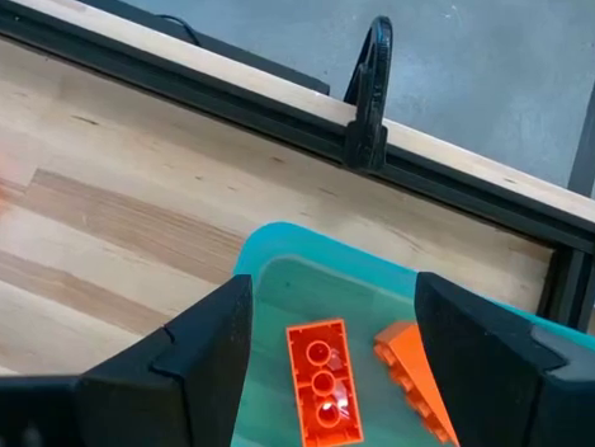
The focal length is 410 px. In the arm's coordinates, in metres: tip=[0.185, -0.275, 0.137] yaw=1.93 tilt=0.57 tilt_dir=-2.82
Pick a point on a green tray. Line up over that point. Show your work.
Green tray: pixel (292, 262)
Going straight down, the gripper lands at: (310, 298)
Error right in the image: about -0.012 m
Error up in the image: about 0.023 m
Image right, in the arm's axes = (cos(yaw), sin(yaw)) = (cos(1.93), sin(1.93)) = (-0.352, 0.936)
Image up, in the arm's axes = (-sin(yaw), cos(yaw)) = (-0.936, -0.352)
Move = error right * image right + error up * image up = -0.012 * (-0.352, 0.936) + 0.023 * (-0.936, -0.352) = (-0.017, -0.019) m
Goal = tip + move = (0.185, -0.275) + (-0.017, -0.019) = (0.168, -0.294) m
Distance to move = sqrt((-0.017)^2 + (-0.019)^2) = 0.025 m
Lined up already (within 0.02 m)? 0.025 >= 0.02, so no
